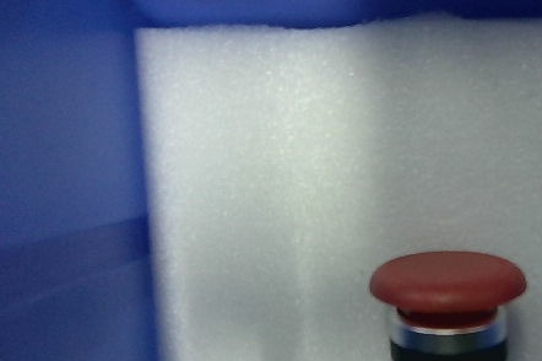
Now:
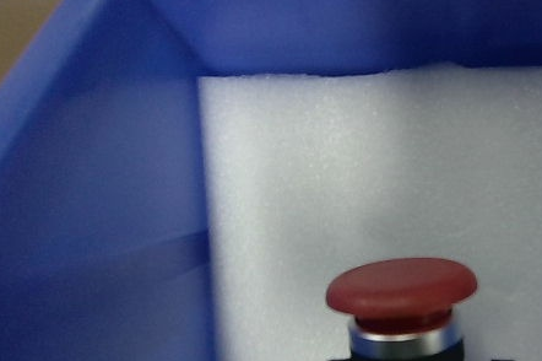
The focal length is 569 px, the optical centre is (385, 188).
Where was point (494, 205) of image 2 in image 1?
[496, 186]
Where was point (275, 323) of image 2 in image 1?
[230, 329]
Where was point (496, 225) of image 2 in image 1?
[498, 210]
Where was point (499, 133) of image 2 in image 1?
[503, 98]
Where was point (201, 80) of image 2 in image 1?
[139, 32]
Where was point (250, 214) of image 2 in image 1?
[200, 196]
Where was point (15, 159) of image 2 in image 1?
out of view
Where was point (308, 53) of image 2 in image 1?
out of view
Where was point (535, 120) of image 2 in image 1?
out of view
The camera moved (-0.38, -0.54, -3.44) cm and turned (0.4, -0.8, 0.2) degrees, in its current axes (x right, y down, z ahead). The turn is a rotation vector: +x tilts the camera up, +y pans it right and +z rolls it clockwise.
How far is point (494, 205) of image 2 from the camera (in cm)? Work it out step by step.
Same point in image 1: (496, 186)
Lens distortion: small
With the camera's turn undone = (496, 186) rotated by (-0.4, 0.8, -0.2) degrees = (504, 190)
Parallax in y = 190 - 205 = -15 px
Pixels from centre = 190 - 188 = 2 px
Depth = (focal length × move down - pixels from centre × move ahead) / parallax = (569 × (-0.54) - 2 × (-3.44)) / (-15) = (-307.26 - (-6.88)) / (-15) = -300.38 / (-15) = 20.0 cm
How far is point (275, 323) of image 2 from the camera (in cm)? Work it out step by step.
Same point in image 1: (230, 329)
Lens distortion: small
With the camera's turn undone = (230, 329) rotated by (-0.4, 0.8, -0.2) degrees = (239, 333)
Parallax in x = 239 - 275 = -36 px
Pixels from centre = 239 - 385 = -146 px
Depth = (focal length × move right - pixels from centre × move ahead) / parallax = (569 × (-0.38) - (-146) × (-3.44)) / (-36) = (-216.22 - 502.24) / (-36) = -718.46 / (-36) = 20.0 cm
